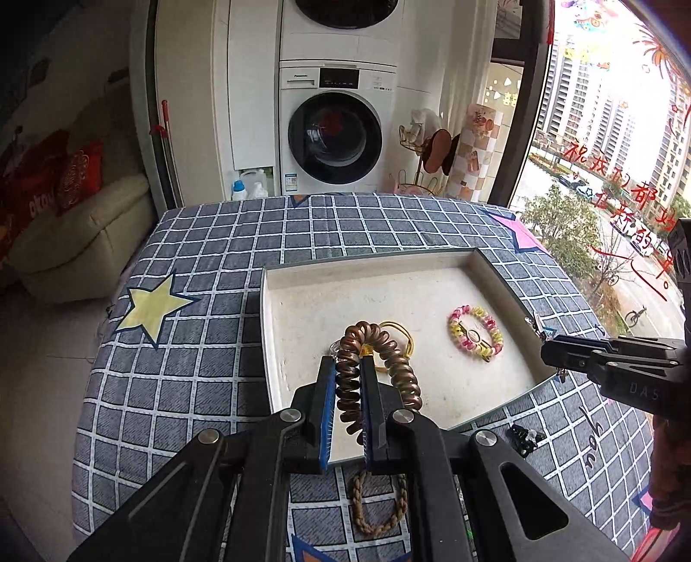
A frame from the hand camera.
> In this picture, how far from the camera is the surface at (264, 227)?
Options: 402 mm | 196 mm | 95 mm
402 mm
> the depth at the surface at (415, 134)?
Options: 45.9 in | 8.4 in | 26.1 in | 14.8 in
45.9 in
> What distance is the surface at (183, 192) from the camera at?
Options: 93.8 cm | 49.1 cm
93.8 cm
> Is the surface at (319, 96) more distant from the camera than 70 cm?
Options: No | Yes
Yes
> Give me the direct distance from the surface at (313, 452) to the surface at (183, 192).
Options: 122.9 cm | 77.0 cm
122.9 cm
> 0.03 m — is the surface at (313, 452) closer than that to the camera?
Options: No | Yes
No
